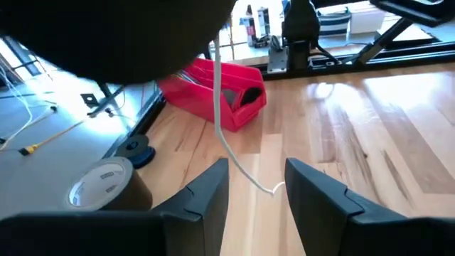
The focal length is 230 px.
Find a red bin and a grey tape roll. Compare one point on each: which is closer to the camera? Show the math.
Red bin: pixel (188, 95), depth ≈ 53.5 cm
Grey tape roll: pixel (109, 188), depth ≈ 34.6 cm
Comparison: 34.6 < 53.5
Answer: grey tape roll
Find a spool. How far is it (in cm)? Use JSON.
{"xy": [135, 149], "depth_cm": 46.6}
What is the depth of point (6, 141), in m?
2.680
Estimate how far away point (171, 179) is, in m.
0.422
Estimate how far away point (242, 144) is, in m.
0.456
